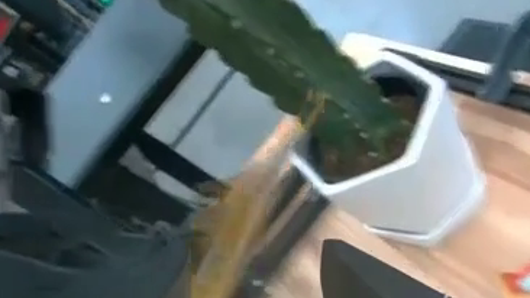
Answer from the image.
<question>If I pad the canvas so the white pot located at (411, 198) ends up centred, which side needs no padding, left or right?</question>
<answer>left</answer>
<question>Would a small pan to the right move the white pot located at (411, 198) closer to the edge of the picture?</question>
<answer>no</answer>
